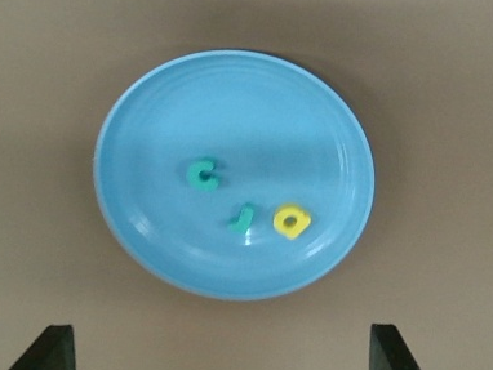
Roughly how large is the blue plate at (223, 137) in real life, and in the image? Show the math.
Actual size: about 19.7 cm
Opposite edges: (94, 175), (373, 175)
Size in the image = 373 - 94 = 279 px
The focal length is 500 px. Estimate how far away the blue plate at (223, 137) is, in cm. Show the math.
Distance from the camera = focal length * actual size / size in the image = 500 * 19.7 / 279 = 35.3 cm
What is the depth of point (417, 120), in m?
0.353
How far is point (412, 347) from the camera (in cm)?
43.9
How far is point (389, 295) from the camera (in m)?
0.418
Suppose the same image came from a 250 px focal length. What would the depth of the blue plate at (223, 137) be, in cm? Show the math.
Distance from the camera = focal length * actual size / size in the image = 250 * 19.7 / 279 = 17.7 cm
